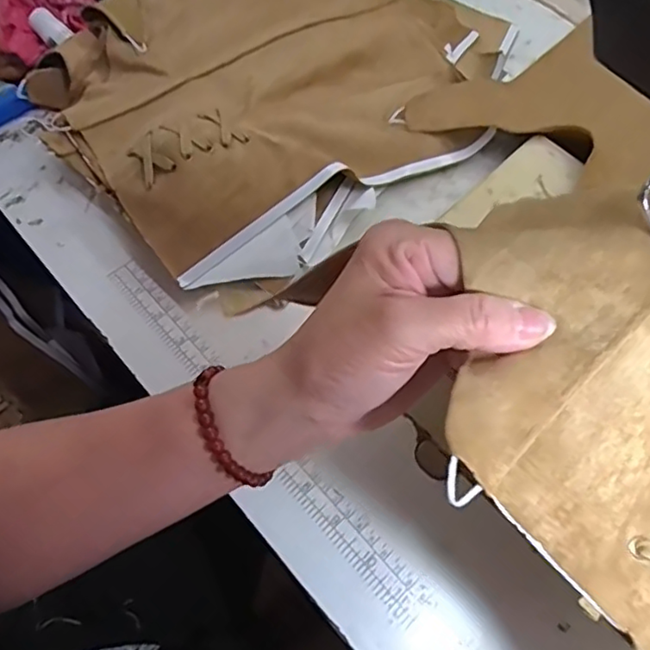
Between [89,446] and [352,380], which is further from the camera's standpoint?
[89,446]

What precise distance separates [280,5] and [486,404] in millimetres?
435

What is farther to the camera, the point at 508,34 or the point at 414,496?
the point at 508,34

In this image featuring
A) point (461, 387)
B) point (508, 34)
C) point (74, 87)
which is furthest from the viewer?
point (508, 34)

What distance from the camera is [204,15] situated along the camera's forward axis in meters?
0.500

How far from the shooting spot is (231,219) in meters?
0.415

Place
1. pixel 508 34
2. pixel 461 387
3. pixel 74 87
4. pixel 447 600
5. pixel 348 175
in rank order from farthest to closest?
pixel 508 34 → pixel 74 87 → pixel 348 175 → pixel 447 600 → pixel 461 387

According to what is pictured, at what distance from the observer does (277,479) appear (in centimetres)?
37.1

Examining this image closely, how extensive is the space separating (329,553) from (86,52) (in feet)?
1.388

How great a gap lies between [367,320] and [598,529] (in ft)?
0.367

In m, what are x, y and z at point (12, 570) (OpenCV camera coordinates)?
(-0.143, 0.112, 0.288)

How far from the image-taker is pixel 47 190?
18.50 inches

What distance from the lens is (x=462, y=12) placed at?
53.3 cm

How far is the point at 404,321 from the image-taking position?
0.221 meters

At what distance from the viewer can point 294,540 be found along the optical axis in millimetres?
358

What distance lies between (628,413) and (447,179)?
11.35 inches

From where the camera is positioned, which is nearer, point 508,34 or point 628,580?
point 628,580

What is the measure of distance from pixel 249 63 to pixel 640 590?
425 millimetres

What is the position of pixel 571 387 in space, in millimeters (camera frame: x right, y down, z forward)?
(88, 22, 220)

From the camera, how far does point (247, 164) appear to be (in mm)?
422

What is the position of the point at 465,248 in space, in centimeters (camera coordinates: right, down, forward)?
(5.4, -2.9, 23.4)

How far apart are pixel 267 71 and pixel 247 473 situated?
32.5 centimetres

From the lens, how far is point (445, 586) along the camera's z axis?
0.355 m
